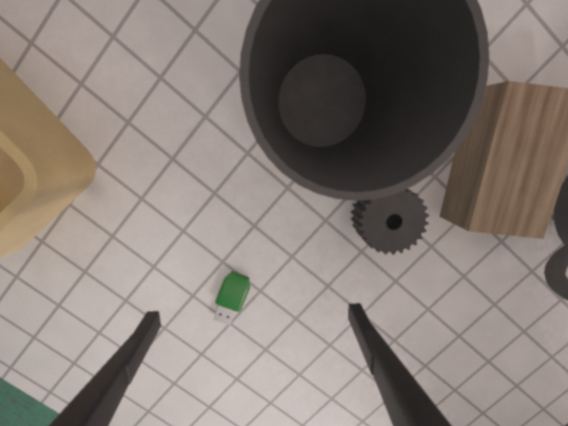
> Along the viewing direction, how far away is the block located at (514, 159)?
[A] 10.1 centimeters [B] 18.0 centimeters
B
> Estimate the real-world distance between the cup located at (363, 77) and the block located at (514, 159).
[A] 9.0 centimeters [B] 16.1 centimeters
A
> In this photo, does the cup located at (363, 77) lie less than 10 centimeters from the point the shot was taken from?
[A] No [B] Yes
A
> What is the distance between the camera and the gear located at (398, 224)?
[A] 32.6 centimeters [B] 20.1 centimeters
B
> does point (23, 393) exceed 33 centimeters in distance from the camera
[A] No [B] Yes
B
> how far away is the gear located at (398, 224) from the plug located at (231, 296)
[A] 6.5 centimeters [B] 3.7 centimeters [C] 19.8 centimeters [D] 11.4 centimeters
D
> Depth of point (387, 75) from the viewer?
[A] 10.0 centimeters [B] 16.9 centimeters [C] 6.0 centimeters
B
